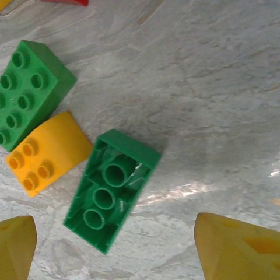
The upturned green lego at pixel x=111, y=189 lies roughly 28 millimeters from the fingertips.
